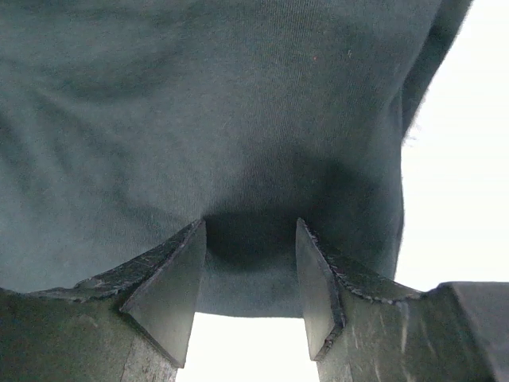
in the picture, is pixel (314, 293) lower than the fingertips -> yes
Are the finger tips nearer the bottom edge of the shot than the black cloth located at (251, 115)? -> yes
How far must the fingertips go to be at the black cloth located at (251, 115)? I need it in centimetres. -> 5.4 cm
